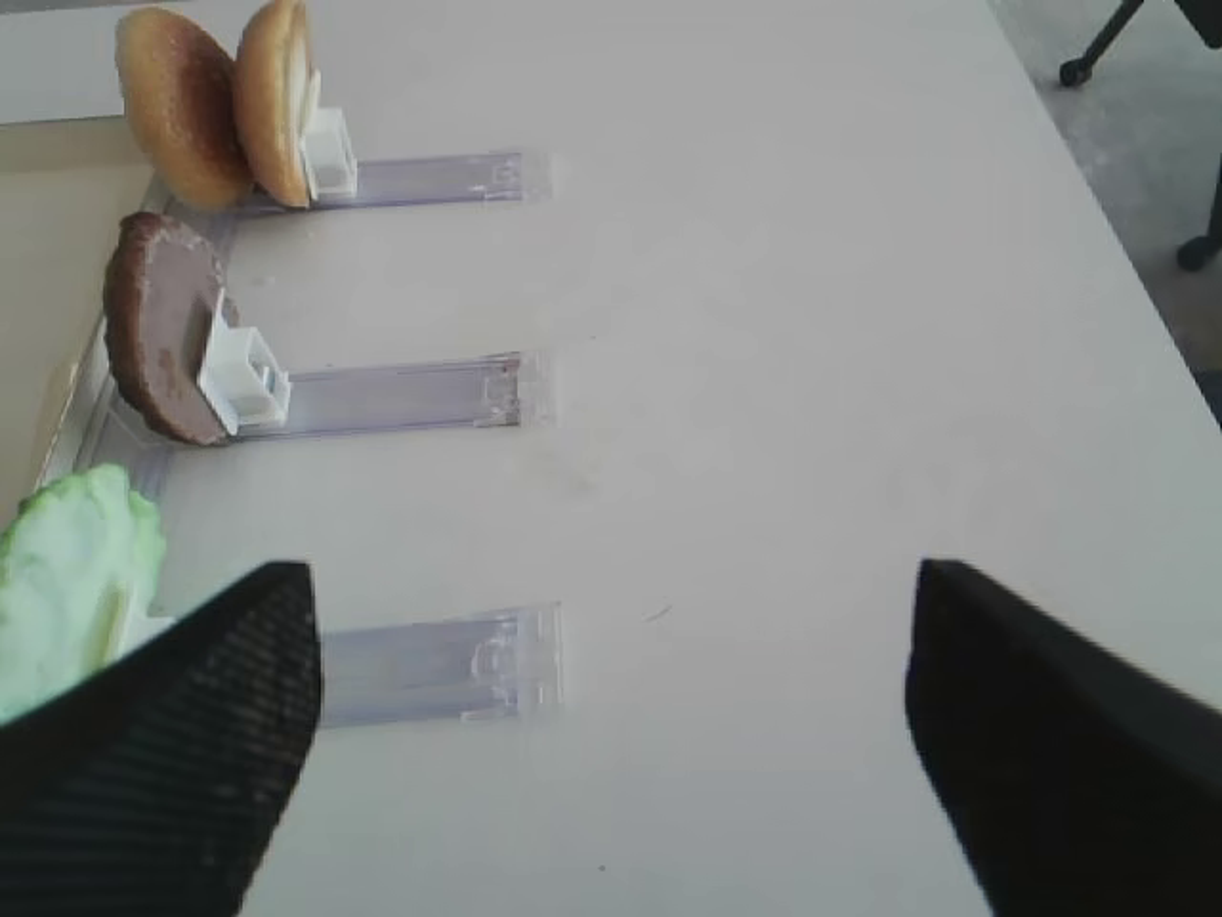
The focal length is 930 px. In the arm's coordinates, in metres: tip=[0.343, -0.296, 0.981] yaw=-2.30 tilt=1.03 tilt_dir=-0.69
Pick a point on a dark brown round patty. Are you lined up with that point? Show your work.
Dark brown round patty: at (155, 331)
Spot straight below the gripper: (649, 915)
Offset right in the picture ≈ -0.172 m
Offset up in the picture ≈ 0.176 m
Picture right, in the arm's axes = (cos(yaw), sin(yaw)) = (cos(-2.30), sin(-2.30)) = (-0.666, -0.746)
Picture up, in the arm's axes = (-sin(yaw), cos(yaw)) = (0.746, -0.666)
Move = offset right · picture right + offset up · picture up = -0.172 · (-0.666, -0.746) + 0.176 · (0.746, -0.666) = (0.246, 0.011) m
Goal = tip + move = (0.343, -0.296) + (0.246, 0.011) = (0.589, -0.285) m
Length of the move = √(0.246² + 0.011²) = 0.246 m
Lined up (within 0.02 m)? 0.246 ≥ 0.02, so no
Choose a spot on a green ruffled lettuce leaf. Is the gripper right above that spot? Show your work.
Green ruffled lettuce leaf: at (71, 575)
Spot straight below the gripper: (649, 915)
Offset right in the picture ≈ -0.163 m
Offset up in the picture ≈ 0.074 m
Picture right, in the arm's axes = (cos(yaw), sin(yaw)) = (cos(-2.30), sin(-2.30)) = (-0.666, -0.746)
Picture up, in the arm's axes = (-sin(yaw), cos(yaw)) = (0.746, -0.666)
Move = offset right · picture right + offset up · picture up = -0.163 · (-0.666, -0.746) + 0.074 · (0.746, -0.666) = (0.164, 0.072) m
Goal = tip + move = (0.343, -0.296) + (0.164, 0.072) = (0.507, -0.224) m
Length of the move = √(0.164² + 0.072²) = 0.179 m
Lined up (within 0.02 m)? 0.179 ≥ 0.02, so no
